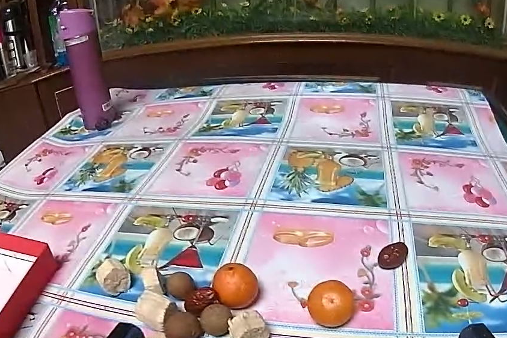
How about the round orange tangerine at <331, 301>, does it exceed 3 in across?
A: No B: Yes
A
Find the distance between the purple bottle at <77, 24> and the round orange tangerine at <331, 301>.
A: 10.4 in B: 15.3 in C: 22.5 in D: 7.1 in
C
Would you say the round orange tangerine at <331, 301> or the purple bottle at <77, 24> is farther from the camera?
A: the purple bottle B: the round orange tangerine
A
